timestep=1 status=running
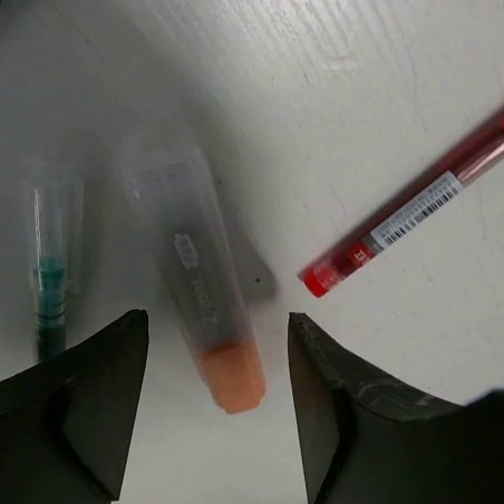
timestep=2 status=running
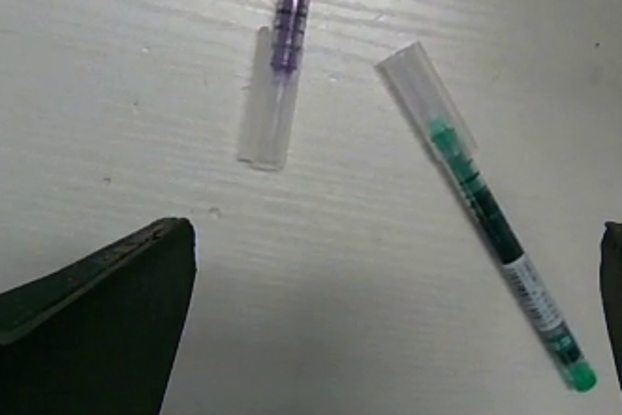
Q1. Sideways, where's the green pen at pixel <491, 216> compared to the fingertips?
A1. right by 3.0 cm

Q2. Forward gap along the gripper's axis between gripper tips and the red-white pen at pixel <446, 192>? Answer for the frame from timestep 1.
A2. approx. 2.4 cm

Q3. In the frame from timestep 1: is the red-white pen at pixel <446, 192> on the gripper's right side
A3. yes

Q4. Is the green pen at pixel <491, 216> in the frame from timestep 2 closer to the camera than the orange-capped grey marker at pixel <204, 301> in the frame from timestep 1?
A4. no

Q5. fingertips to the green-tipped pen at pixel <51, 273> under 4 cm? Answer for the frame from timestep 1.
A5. no

